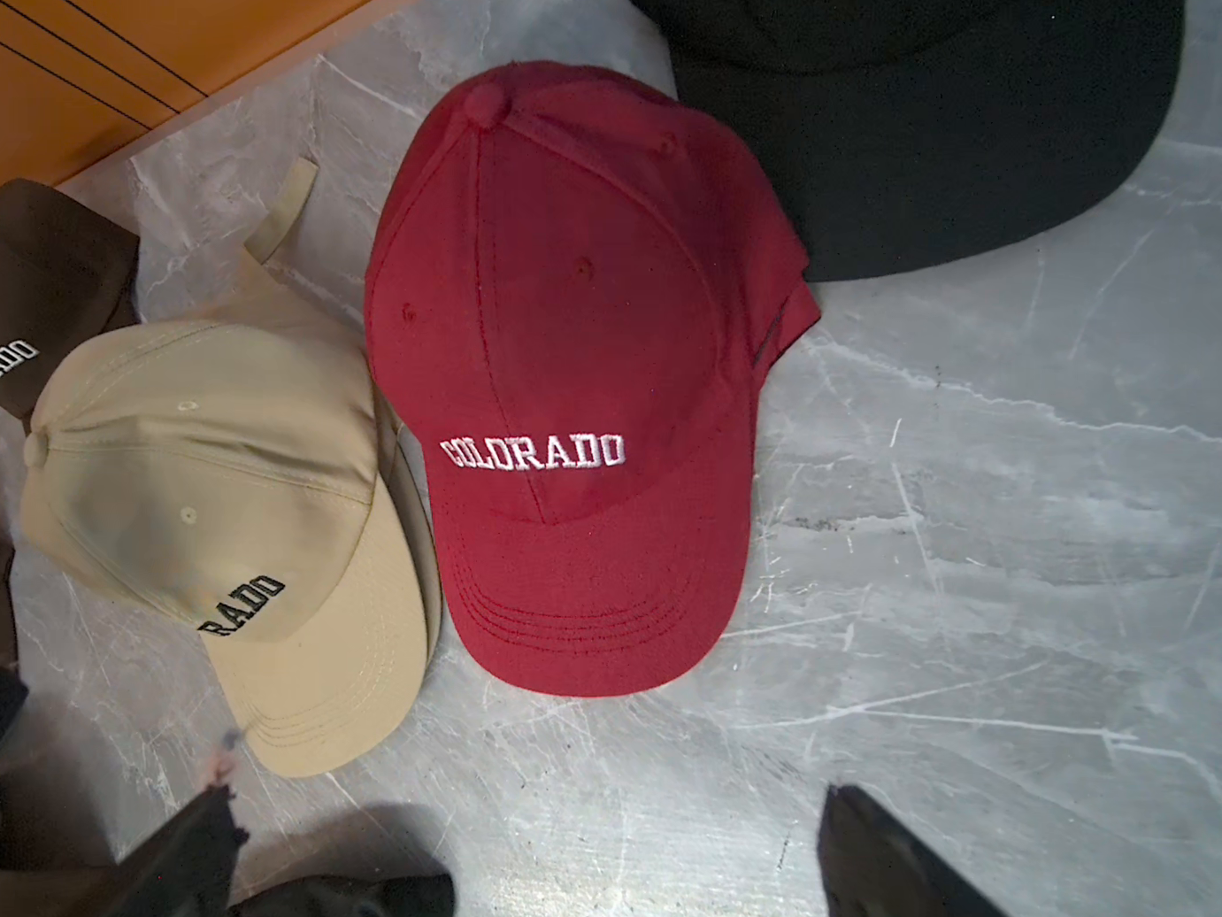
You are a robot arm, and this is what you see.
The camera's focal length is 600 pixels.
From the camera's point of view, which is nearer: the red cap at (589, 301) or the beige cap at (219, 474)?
It looks like the red cap is nearer.
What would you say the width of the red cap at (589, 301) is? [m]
About 0.173 meters.
